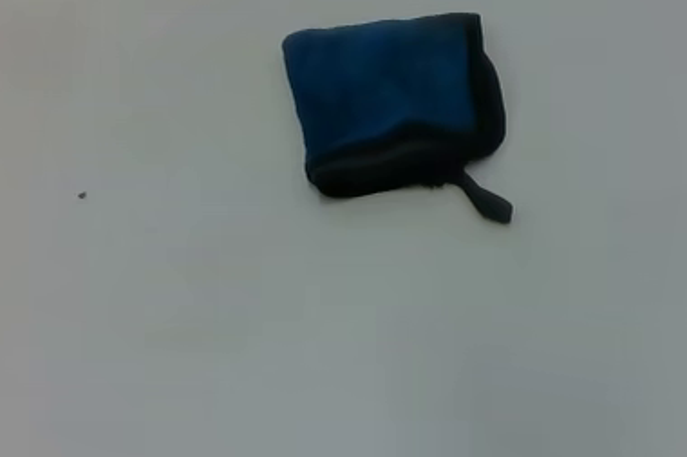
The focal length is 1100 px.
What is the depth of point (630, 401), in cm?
50.6
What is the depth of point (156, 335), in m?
0.54
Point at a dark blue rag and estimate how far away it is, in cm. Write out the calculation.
Pixel: (398, 96)
Opposite edges: (304, 136), (504, 115)
Size in the image = √((504 − 304)² + (136 − 115)²) = 201 px
True size ≈ 10.7 cm
Distance = focal length × true size ÷ size in the image = 1100 × 10.7 ÷ 201 = 58.6 cm
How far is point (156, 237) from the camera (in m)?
0.57
